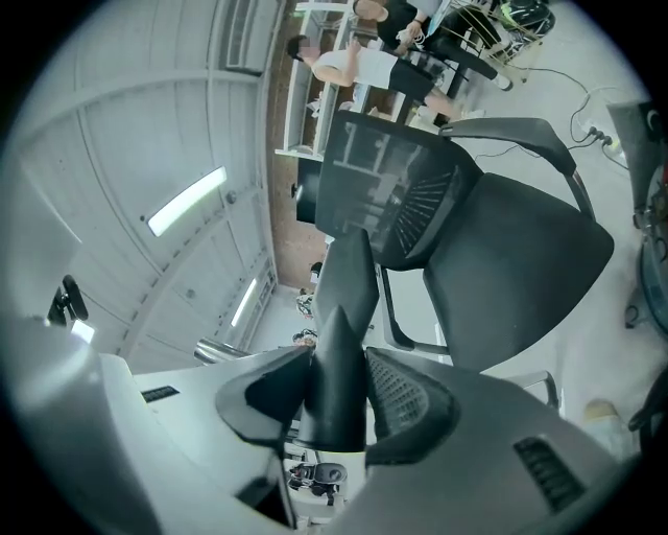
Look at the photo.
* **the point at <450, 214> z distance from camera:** 48.8 cm
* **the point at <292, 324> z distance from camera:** 544.3 cm
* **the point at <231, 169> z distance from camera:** 226.1 cm
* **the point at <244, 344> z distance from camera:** 447.2 cm
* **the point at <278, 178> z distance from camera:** 294.9 cm
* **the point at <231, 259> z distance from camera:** 320.8 cm
